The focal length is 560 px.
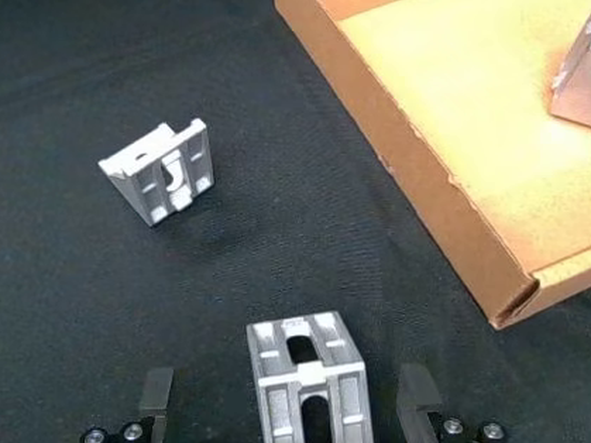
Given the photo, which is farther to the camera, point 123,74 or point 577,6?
point 577,6

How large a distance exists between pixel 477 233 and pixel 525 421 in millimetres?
67

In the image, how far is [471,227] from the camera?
0.201m

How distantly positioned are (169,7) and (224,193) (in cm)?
12.3

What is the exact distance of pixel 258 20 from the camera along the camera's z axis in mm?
290

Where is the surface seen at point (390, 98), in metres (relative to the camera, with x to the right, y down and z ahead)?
(0.037, -0.048, 0.219)

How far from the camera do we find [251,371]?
8.00 inches

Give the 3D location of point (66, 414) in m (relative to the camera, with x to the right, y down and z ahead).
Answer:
(-0.081, 0.068, 0.192)

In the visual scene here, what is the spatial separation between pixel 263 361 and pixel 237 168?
0.093 metres

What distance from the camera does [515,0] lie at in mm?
303

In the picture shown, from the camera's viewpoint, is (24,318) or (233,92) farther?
(233,92)

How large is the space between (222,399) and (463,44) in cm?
20.8

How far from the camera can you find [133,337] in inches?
8.12

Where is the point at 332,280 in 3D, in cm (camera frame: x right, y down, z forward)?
(1.4, 2.3, 22.2)

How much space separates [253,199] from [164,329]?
0.066 meters

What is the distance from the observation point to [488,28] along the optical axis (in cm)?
29.1

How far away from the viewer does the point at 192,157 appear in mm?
212

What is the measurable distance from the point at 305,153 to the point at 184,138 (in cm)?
6.8

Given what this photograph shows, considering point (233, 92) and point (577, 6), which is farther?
point (577, 6)

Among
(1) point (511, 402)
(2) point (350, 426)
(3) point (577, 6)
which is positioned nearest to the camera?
(2) point (350, 426)

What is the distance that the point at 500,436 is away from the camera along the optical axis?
137mm

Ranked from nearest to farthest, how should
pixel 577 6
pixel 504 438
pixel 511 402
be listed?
pixel 504 438 → pixel 511 402 → pixel 577 6

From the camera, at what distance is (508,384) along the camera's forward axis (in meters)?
0.207
